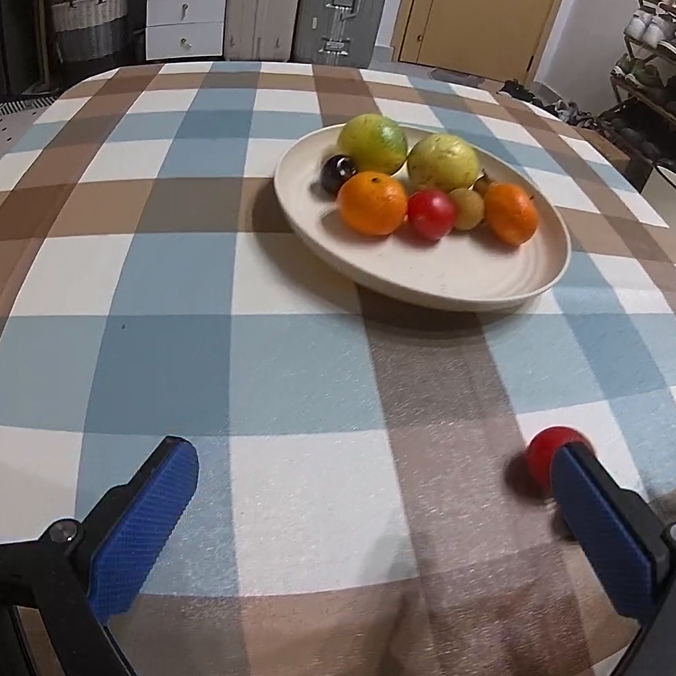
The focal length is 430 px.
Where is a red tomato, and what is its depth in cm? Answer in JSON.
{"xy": [433, 211], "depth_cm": 25.4}
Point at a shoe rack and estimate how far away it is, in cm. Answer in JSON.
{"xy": [628, 90], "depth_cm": 139.6}
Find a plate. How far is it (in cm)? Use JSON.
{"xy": [468, 270], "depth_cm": 26.1}
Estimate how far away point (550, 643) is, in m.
0.13
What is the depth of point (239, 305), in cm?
21.2
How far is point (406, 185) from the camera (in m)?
0.31
